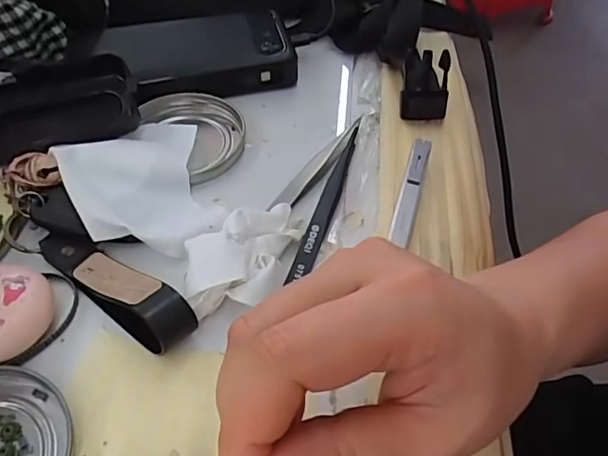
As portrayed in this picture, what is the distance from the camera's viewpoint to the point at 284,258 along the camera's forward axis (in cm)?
26.9

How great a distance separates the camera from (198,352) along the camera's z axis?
24.0 centimetres

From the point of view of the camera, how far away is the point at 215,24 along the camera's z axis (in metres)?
0.38

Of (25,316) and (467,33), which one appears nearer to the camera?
(25,316)

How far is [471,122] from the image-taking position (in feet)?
1.16

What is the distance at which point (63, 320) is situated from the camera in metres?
0.25

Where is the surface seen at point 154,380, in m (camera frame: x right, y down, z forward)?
(-0.068, 0.070, 0.233)

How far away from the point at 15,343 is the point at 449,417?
187mm

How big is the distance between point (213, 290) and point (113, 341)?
5.4 centimetres

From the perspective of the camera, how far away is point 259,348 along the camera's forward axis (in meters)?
0.13

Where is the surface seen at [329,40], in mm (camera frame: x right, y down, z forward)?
(19, -144, 394)

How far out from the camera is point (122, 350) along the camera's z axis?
0.24 m

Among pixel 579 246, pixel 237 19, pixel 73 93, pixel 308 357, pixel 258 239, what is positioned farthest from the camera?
pixel 237 19

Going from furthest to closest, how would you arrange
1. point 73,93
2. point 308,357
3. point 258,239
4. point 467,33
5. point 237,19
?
point 467,33 → point 237,19 → point 73,93 → point 258,239 → point 308,357

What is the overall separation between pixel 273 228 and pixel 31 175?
0.13 metres

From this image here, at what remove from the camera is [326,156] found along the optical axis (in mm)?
314

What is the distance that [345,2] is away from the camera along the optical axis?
40.5 centimetres

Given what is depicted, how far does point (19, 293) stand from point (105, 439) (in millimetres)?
77

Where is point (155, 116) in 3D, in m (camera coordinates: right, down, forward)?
(-0.101, -0.076, 0.349)

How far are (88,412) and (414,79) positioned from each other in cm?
25.9

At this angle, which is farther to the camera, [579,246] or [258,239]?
[579,246]

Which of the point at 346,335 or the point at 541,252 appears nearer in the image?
the point at 346,335

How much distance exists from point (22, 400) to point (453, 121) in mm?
291
